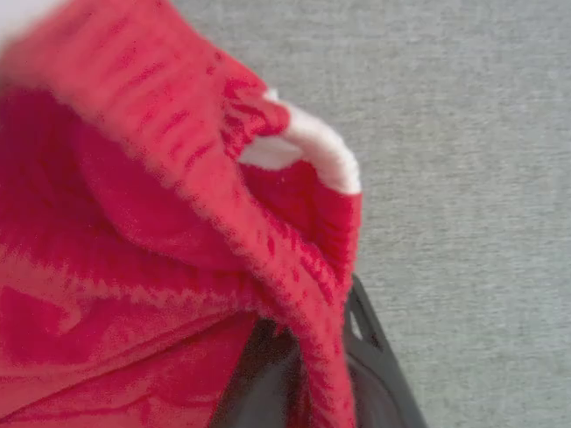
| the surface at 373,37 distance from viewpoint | 12 cm. |
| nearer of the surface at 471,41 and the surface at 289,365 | The surface at 289,365. |
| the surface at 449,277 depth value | 12 cm. |
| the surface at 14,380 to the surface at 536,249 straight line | 15 cm. |
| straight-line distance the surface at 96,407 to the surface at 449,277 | 10 cm. |
